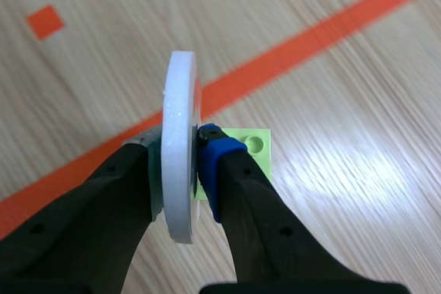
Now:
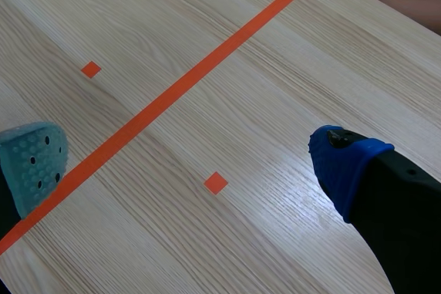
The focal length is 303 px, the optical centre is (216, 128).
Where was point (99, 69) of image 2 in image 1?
[61, 24]
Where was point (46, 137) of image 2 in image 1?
on the gripper
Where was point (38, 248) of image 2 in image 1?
out of view
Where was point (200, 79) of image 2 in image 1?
[240, 95]
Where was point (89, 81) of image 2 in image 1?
[35, 45]
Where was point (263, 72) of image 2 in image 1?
[360, 109]
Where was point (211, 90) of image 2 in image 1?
[256, 123]
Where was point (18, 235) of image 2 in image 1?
out of view
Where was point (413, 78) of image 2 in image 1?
out of view
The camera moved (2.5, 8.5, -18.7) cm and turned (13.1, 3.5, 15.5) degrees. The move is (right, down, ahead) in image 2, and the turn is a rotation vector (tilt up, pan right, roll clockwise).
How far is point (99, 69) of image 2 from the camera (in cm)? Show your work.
In image 1: (61, 24)
Lens distortion: small
Corrected for the turn = (61, 24) rotated by (-13.1, -3.5, -15.5) degrees = (30, 141)
Disparity in y = 141 - 69 = 72 px
Pixels from centre = 141 - 128 = 13 px
Depth = (focal length * move down - pixels from centre * move ahead) / disparity = (303 * 8.5 - 13 * (-18.7)) / 72 = (2575.5 - (-243.1)) / 72 = 2818.6 / 72 = 39.1 cm
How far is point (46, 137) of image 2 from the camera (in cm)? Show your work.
In image 1: it moves with the camera, so can't triangulate
Estimated depth ~ 9.8 cm
